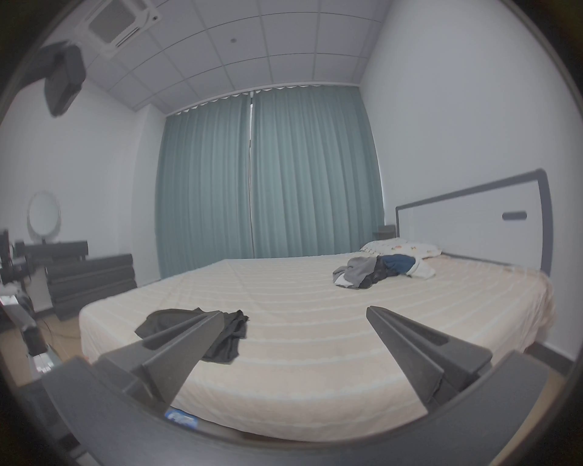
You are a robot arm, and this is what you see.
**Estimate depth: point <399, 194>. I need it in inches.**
About 58.3 inches from the camera.

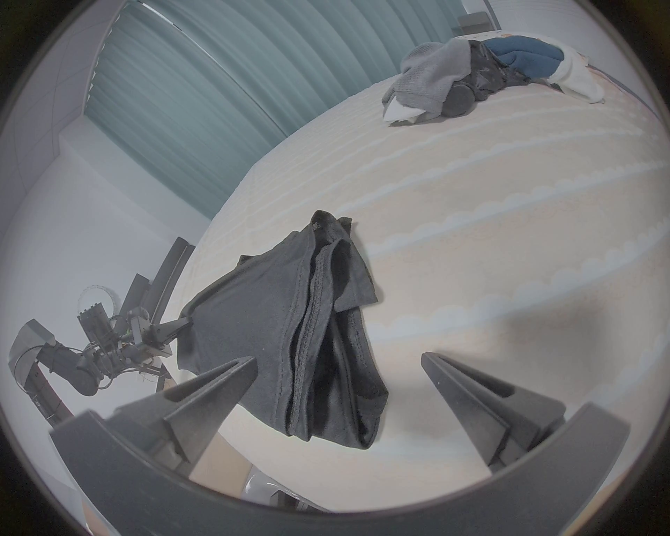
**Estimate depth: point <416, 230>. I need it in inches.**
About 5.9 inches from the camera.

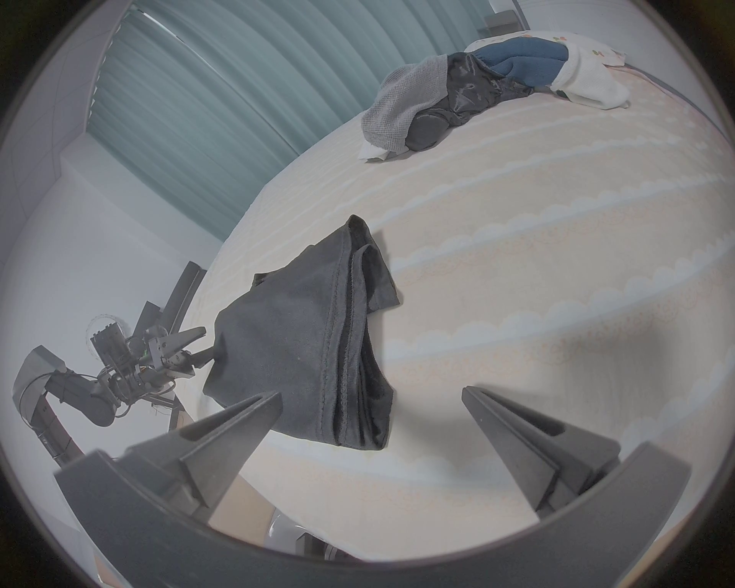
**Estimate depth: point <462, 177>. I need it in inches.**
About 7.1 inches from the camera.

